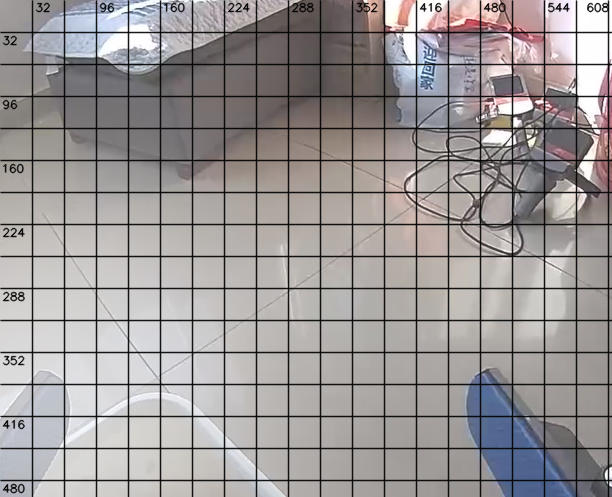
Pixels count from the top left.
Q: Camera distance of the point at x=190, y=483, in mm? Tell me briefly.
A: I'd estimate 372 mm.
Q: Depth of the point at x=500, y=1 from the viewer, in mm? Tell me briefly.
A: Estimated at 997 mm.
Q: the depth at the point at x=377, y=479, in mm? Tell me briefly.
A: 516 mm, roughly.
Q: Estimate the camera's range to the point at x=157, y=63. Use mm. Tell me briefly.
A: I'd say 839 mm.
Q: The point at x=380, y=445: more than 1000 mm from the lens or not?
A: No.
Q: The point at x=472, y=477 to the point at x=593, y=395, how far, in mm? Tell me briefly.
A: I get 207 mm.
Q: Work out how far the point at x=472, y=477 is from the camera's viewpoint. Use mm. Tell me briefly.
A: It's 501 mm away.
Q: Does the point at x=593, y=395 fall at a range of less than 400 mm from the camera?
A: No.
